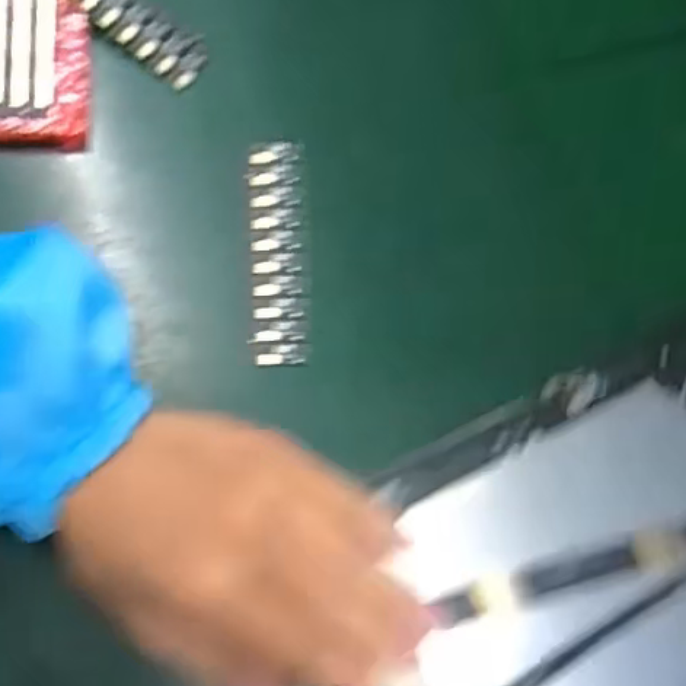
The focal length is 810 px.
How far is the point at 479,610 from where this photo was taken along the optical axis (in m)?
0.29

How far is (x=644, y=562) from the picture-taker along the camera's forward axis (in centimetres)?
30.1

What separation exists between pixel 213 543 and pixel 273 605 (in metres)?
0.03

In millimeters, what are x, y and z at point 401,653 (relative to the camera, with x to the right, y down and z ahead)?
(20, 109, 274)

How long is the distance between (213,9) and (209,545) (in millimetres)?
571

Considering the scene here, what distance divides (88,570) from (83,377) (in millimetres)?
62

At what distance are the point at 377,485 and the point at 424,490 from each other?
1.9 centimetres

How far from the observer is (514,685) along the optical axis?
28.0cm

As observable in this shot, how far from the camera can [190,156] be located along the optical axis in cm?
72.6

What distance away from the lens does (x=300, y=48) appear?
28.13 inches

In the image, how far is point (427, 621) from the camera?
0.28 meters

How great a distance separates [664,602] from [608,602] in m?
0.02

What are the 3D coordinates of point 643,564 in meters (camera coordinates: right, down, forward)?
(0.106, 0.082, 0.301)

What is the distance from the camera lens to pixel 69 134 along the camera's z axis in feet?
1.15

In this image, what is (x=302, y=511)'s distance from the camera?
0.802 feet

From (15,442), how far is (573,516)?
0.20m

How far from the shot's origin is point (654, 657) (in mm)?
288

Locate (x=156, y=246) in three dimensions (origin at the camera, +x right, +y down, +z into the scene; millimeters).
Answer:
(-175, -83, 756)
